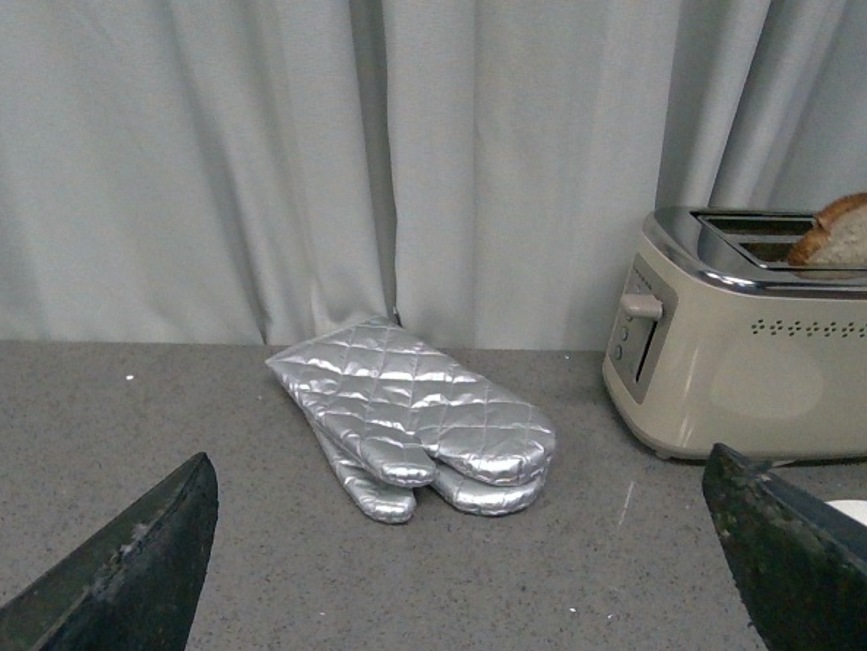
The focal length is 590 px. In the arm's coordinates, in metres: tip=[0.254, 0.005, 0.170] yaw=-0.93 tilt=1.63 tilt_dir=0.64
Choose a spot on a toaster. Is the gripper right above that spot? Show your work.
Toaster: at (739, 347)
Going straight down, the gripper lands: below the image
Gap right in the image ≈ 0.255 m
Gap up in the image ≈ 0.320 m
Image right, in the arm's axes = (cos(yaw), sin(yaw)) = (cos(-0.93), sin(-0.93)) = (0.598, -0.802)
Image up, in the arm's axes = (-sin(yaw), cos(yaw)) = (0.802, 0.598)
Move = gap right × image right + gap up × image up = 0.255 × (0.598, -0.802) + 0.320 × (0.802, 0.598) = (0.409, -0.013) m
Goal = tip + move = (0.254, 0.005) + (0.409, -0.013) = (0.663, -0.008) m
Distance to move = √(0.409² + (-0.013)²) = 0.409 m
Lined up (within 0.02 m)? 0.409 ≥ 0.02, so no
